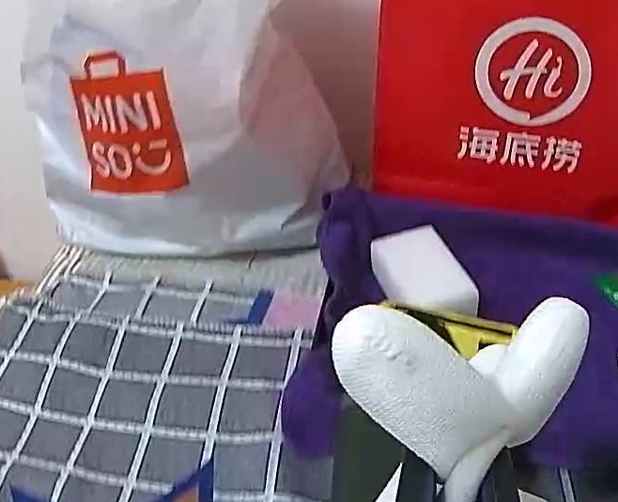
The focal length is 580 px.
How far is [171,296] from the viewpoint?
42.4cm

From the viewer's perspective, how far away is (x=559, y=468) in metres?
0.29

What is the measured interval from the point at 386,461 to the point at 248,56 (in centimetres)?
24.4

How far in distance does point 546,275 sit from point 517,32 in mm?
192

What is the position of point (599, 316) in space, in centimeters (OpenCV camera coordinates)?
(21.3, 4.7, 38.6)

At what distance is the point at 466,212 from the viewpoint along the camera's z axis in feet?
1.47

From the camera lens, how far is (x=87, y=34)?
333 millimetres

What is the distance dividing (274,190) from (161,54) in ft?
0.44

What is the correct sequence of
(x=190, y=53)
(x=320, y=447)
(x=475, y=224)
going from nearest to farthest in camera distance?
(x=320, y=447)
(x=190, y=53)
(x=475, y=224)

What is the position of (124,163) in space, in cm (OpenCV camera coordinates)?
(-13.0, -6.1, 38.6)

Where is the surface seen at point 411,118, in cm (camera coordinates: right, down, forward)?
(7.5, -10.2, 42.9)

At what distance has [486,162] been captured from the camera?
0.43 metres

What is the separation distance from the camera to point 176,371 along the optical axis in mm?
372

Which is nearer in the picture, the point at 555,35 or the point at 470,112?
the point at 555,35

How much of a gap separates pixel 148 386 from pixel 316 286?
14.6 cm

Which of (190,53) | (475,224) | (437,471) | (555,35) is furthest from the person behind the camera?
(475,224)

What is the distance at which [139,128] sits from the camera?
14.36 inches

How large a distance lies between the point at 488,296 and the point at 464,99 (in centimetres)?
14.9

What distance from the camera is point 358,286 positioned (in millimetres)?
392

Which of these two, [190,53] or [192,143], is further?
[192,143]

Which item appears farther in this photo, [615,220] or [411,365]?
[615,220]

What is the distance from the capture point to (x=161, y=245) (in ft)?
1.48

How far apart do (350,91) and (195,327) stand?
0.895ft
